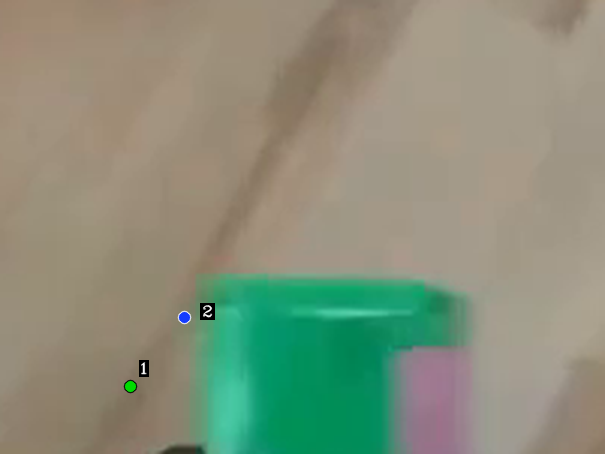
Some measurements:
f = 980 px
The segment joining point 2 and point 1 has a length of 2.3cm.
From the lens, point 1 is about 26.0cm away.
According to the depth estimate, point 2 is 26.5cm from the camera.
